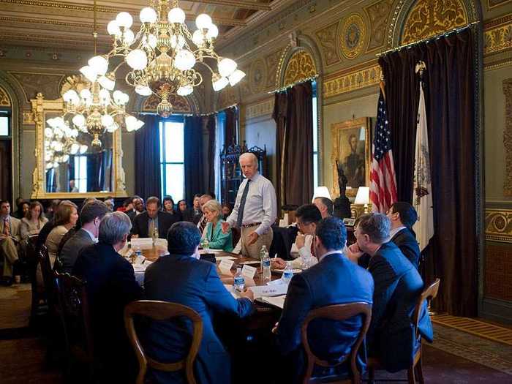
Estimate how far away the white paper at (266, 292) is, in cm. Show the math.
Opposite edges: (252, 292), (287, 289)
Real span ≈ 21.7 cm
Apparent span = √((287 - 252)² + (292 - 289)²) = 35 px
Focal length ≈ 570 px
Distance = focal length · real span / apparent span = 570 · 21.7 / 35 = 353.4 cm
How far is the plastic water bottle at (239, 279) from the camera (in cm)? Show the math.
Opposite edges: (240, 267), (238, 292)
Real span ≈ 16.5 cm
Apparent span = √((240 - 238)² + (292 - 267)²) = 25 px
Distance = focal length · real span / apparent span = 570 · 16.5 / 25 = 376.2 cm
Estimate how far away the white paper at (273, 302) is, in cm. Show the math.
Opposite edges: (261, 297), (284, 302)
Real span ≈ 13.7 cm
Apparent span = √((284 - 261)² + (302 - 297)²) = 24 px
Distance = focal length · real span / apparent span = 570 · 13.7 / 24 = 325.4 cm
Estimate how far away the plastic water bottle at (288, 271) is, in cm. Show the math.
Opposite edges: (291, 264), (283, 281)
Real span ≈ 12.9 cm
Apparent span = √((291 - 283)² + (281 - 264)²) = 19 px
Distance = focal length · real span / apparent span = 570 · 12.9 / 19 = 387.0 cm
